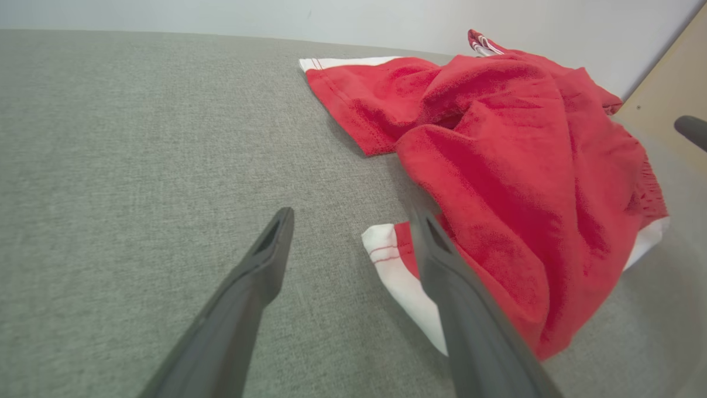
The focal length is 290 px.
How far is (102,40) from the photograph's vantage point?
0.254 m

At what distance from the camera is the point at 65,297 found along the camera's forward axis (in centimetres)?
10.5

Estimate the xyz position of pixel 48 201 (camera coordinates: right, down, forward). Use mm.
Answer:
(-146, 1, 127)

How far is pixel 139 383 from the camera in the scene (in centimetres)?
9.6

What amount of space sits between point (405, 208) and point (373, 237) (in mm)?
46

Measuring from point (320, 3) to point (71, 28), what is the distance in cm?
39.4

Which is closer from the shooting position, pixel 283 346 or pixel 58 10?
pixel 283 346

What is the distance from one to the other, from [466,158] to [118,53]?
0.977ft

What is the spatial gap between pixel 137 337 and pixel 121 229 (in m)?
0.052

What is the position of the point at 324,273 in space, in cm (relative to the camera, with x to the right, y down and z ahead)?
(-1.5, 3.7, 14.1)

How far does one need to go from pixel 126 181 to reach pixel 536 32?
0.931m

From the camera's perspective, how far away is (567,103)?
199 mm

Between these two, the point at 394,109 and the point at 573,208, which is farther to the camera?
the point at 394,109

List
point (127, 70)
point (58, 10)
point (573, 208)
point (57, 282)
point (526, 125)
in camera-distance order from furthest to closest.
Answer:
point (58, 10) → point (127, 70) → point (526, 125) → point (573, 208) → point (57, 282)

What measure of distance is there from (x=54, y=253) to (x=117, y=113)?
4.03 inches

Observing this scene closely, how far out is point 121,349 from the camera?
101mm

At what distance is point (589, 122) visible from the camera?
0.189 meters

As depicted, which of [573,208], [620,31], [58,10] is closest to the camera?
[573,208]

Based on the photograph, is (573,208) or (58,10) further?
(58,10)

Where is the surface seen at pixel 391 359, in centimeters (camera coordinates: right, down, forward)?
(1.7, 7.2, 12.5)

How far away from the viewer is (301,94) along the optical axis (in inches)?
9.59

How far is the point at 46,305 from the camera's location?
10.2cm

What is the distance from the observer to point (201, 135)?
0.590 ft
